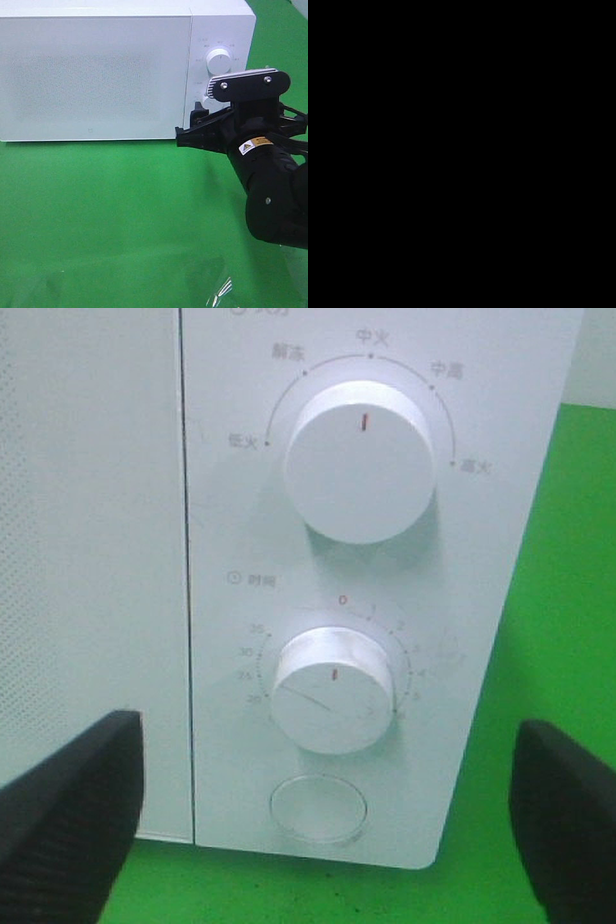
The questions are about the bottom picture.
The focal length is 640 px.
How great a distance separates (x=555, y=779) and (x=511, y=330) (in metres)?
0.104

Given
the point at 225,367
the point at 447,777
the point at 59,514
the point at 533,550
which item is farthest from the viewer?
the point at 533,550

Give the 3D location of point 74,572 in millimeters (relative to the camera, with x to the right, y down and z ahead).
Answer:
(-70, -13, 197)

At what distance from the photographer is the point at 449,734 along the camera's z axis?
8.53 inches

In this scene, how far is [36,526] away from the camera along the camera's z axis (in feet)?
0.624

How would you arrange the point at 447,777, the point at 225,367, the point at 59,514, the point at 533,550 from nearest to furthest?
1. the point at 225,367
2. the point at 59,514
3. the point at 447,777
4. the point at 533,550

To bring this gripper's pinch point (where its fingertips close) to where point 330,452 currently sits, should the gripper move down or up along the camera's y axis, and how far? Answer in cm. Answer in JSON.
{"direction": "up", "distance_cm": 6.6}

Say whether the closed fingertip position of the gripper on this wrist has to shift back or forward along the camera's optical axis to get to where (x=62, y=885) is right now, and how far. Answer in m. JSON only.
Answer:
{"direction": "back", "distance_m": 0.040}

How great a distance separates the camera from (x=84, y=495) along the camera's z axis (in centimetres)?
18.3

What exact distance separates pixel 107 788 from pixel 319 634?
0.348ft

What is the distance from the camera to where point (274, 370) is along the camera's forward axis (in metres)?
0.159

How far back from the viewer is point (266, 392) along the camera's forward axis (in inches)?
6.38

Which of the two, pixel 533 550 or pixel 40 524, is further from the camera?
pixel 533 550

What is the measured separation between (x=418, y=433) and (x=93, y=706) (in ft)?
0.477

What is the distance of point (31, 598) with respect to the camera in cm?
20.4

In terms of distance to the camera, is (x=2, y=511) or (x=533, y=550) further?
(x=533, y=550)

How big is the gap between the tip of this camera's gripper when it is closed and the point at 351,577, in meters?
0.077

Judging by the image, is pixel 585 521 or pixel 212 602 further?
pixel 585 521

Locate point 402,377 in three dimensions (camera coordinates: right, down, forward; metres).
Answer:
(0.023, -0.059, 0.157)

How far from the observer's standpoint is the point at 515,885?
0.266m

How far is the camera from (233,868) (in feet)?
0.870

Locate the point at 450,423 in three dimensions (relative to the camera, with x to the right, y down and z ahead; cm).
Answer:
(3.7, -4.9, 16.2)

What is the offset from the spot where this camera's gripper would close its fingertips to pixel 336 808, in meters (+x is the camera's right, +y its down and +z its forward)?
(0.005, 0.044, 0.117)

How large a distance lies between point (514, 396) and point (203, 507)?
0.287 ft

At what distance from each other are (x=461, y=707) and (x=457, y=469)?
3.22 inches

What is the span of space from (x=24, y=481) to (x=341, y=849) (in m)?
0.171

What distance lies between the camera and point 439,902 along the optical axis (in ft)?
0.846
